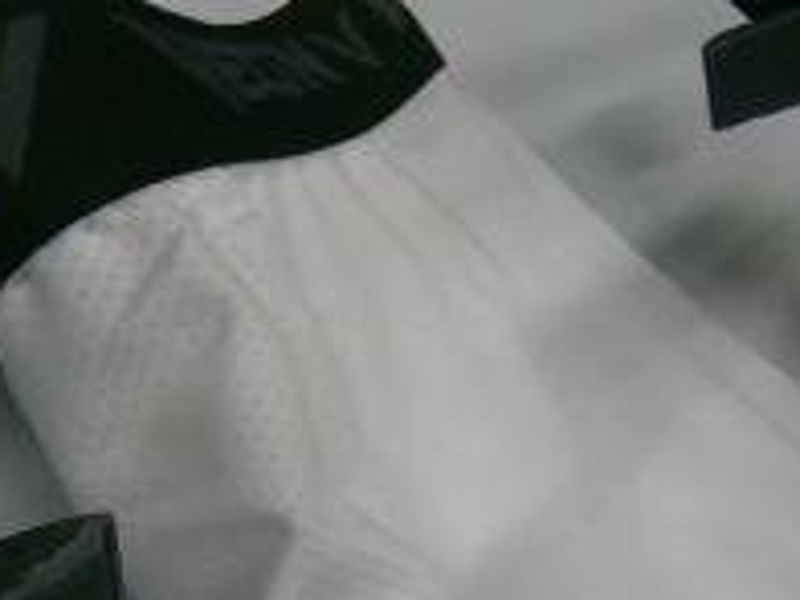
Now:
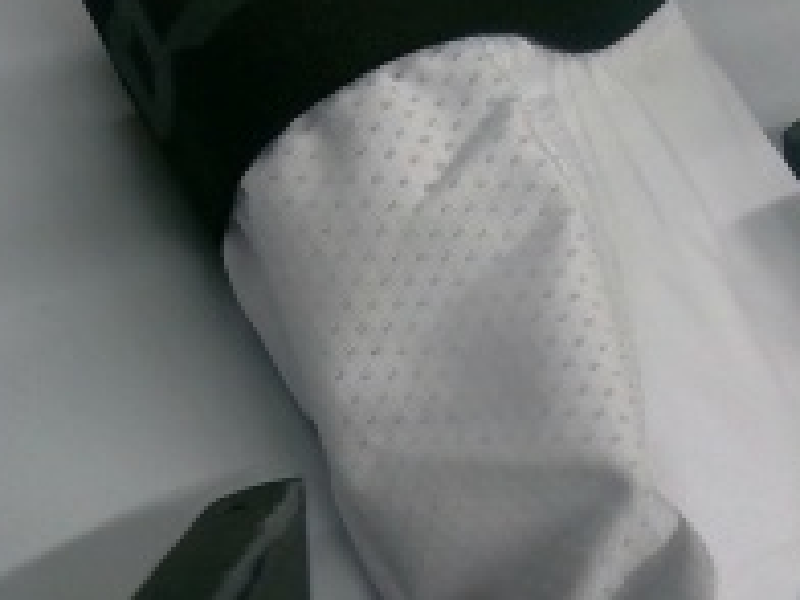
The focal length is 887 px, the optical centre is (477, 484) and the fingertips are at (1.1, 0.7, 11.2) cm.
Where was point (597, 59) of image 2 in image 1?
[353, 147]
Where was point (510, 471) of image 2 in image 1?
[214, 527]
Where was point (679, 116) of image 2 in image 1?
[452, 172]
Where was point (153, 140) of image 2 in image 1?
out of view
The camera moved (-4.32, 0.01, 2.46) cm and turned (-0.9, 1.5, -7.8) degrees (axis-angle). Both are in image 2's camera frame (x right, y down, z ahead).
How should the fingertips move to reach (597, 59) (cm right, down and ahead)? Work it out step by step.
Match in image 1: (353, 147)
Lens distortion: small
With the camera's turn undone = (353, 147) rotated by (0.9, -1.5, 7.8) degrees = (377, 114)
Disparity in x = 377 - 597 = -220 px
Pixels from centre = 377 - 477 = -100 px
Depth = (focal length * move right - pixels from centre * move ahead) / disparity = (887 * (-4.32) - (-100) * 2.46) / (-220) = (-3831.84 - (-246)) / (-220) = -3585.84 / (-220) = 16.3 cm
Right of the camera = (x - centre x) * depth / focal length = (597 - 477) * 16.3 / 887 = 2.2 cm
Down from the camera = (y - centre y) * depth / focal length = (59 - 484) * 16.3 / 887 = -7.8 cm
From the fingertips = (right, down, depth) - fingertips = (2.2, -7.8, 16.3) - (1.1, 0.7, 11.2) = (1.1, -8.5, 5.1) cm
Between the fingers? no
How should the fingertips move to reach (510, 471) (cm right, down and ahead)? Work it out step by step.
Match in image 1: (214, 527)
Lens distortion: small
With the camera's turn undone = (214, 527) rotated by (0.9, -1.5, 7.8) degrees = (186, 475)
Disparity in x = 186 - 510 = -324 px
Pixels from centre = 186 - 477 = -291 px
Depth = (focal length * move right - pixels from centre * move ahead) / disparity = (887 * (-4.32) - (-291) * 2.46) / (-324) = (-3831.84 - (-715.86)) / (-324) = -3115.98 / (-324) = 9.6 cm
Right of the camera = (x - centre x) * depth / focal length = (510 - 477) * 9.6 / 887 = 0.4 cm
Down from the camera = (y - centre y) * depth / focal length = (471 - 484) * 9.6 / 887 = -0.1 cm
From the fingertips = (right, down, depth) - fingertips = (0.4, -0.1, 9.6) - (1.1, 0.7, 11.2) = (-0.7, -0.8, -1.6) cm
Between the fingers? maybe
